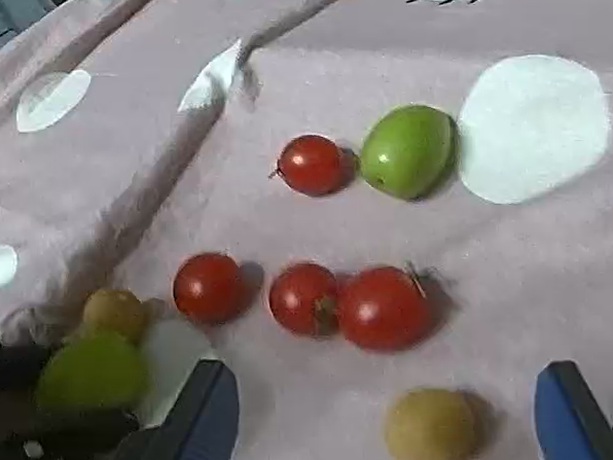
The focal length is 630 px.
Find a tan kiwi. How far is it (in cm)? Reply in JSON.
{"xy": [432, 426], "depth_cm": 17.9}
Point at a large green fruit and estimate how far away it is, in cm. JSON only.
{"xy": [409, 143], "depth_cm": 25.9}
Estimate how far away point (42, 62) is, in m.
0.461
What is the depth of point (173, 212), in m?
0.300
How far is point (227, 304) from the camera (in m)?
0.248
